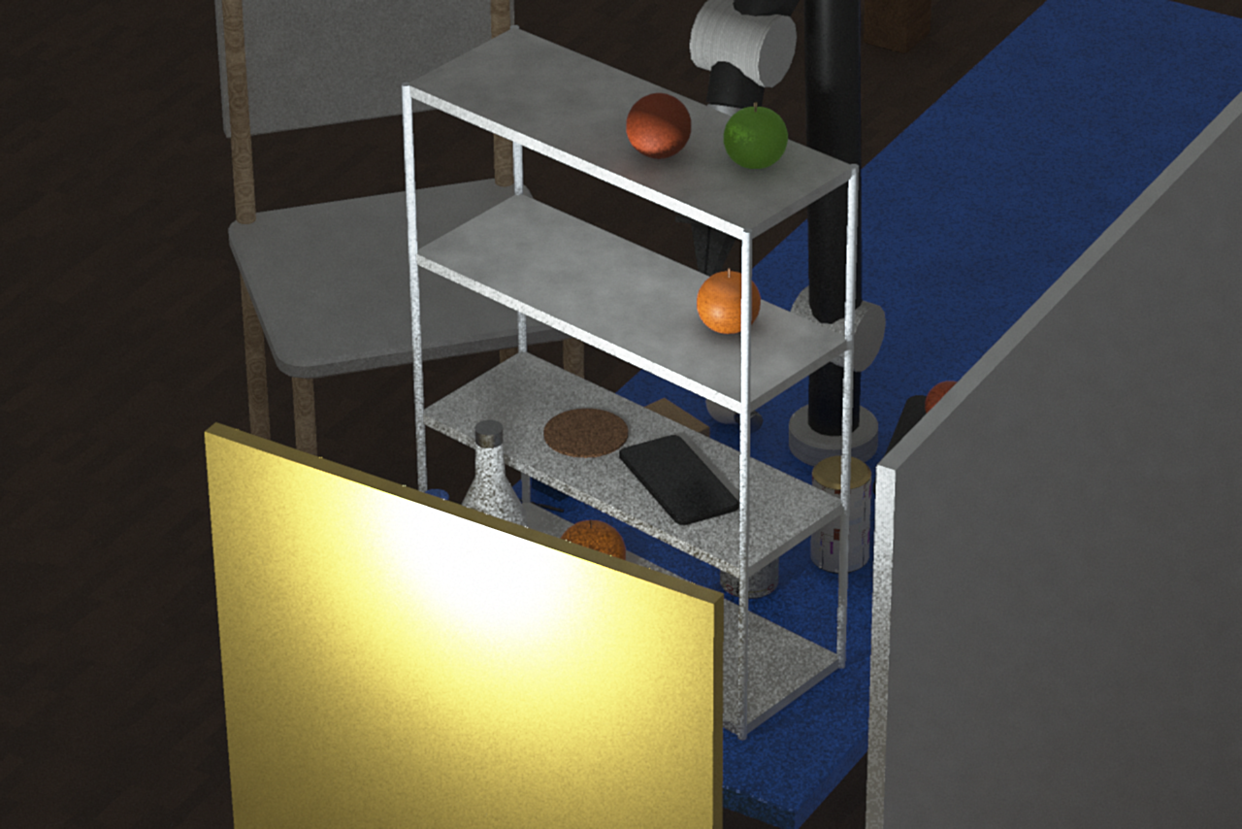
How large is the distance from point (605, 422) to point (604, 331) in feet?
0.792

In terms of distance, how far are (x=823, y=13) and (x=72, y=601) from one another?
6.062ft

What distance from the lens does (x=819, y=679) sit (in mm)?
4496

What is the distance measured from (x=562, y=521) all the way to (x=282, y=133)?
243.3 centimetres

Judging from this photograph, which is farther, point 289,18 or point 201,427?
point 201,427

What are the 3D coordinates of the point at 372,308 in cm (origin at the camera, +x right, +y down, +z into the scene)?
(-34.2, -14.6, 568.0)

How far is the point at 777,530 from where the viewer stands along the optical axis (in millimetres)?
4358

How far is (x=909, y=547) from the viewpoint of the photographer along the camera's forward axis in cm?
408.6

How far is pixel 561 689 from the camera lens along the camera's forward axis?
412.2 cm

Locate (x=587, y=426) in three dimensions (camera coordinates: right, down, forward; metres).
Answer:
(-0.037, 0.013, 4.521)

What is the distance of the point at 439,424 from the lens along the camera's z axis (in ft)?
14.899

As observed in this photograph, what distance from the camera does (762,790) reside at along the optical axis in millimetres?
4338

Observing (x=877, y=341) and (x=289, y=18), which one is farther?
(x=289, y=18)

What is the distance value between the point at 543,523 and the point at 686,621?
0.768m

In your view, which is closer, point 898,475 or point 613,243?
point 898,475

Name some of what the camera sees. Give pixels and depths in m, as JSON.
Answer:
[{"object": "coaster", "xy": [585, 433], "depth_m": 4.510}, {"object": "can", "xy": [858, 515], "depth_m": 4.626}]

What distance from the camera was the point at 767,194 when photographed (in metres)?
4.132

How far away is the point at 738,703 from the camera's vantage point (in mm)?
4388
